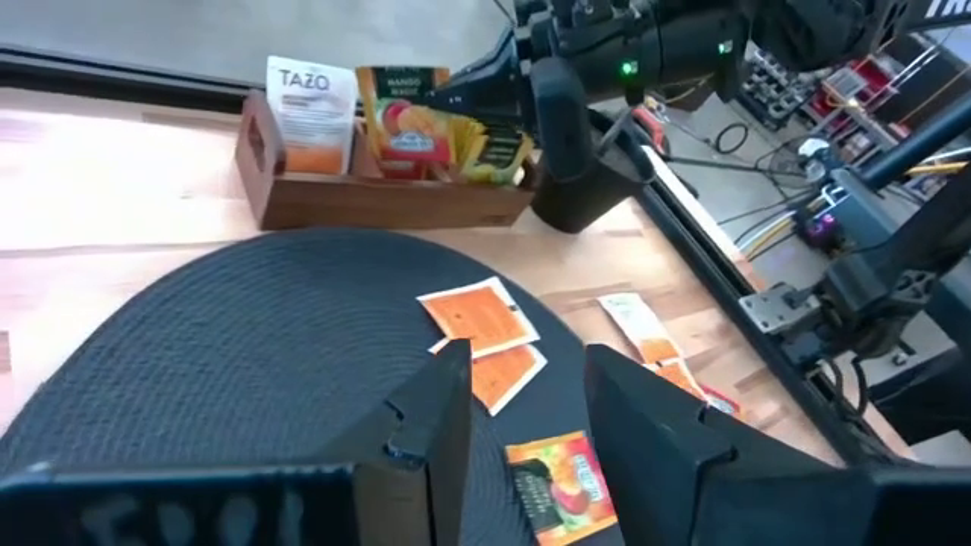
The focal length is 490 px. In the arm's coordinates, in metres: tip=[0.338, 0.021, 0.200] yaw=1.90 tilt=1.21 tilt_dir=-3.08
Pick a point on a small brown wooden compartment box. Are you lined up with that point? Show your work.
Small brown wooden compartment box: at (298, 199)
Where the gripper would land if it went straight down: below the image
Gap right in the image ≈ -0.056 m
Gap up in the image ≈ 0.218 m
Image right, in the arm's axes = (cos(yaw), sin(yaw)) = (cos(1.90), sin(1.90)) = (-0.323, 0.946)
Image up, in the arm's axes = (-sin(yaw), cos(yaw)) = (-0.946, -0.323)
Move = gap right · image right + gap up · image up = -0.056 · (-0.323, 0.946) + 0.218 · (-0.946, -0.323) = (-0.188, -0.123) m
New position = tip + move = (0.338, 0.021) + (-0.188, -0.123) = (0.150, -0.102) m
Distance to move = √((-0.188)² + (-0.123)²) = 0.225 m
Lined up (within 0.02 m)? 0.225 ≥ 0.02, so no
